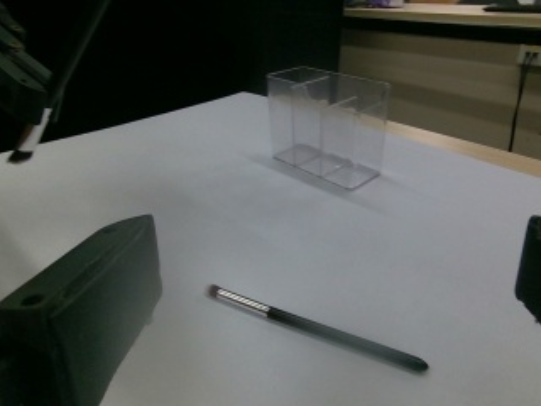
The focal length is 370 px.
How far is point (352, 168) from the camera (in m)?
0.371
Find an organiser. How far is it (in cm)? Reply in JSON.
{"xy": [313, 114], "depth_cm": 37.5}
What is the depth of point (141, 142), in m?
0.508
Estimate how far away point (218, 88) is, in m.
1.048
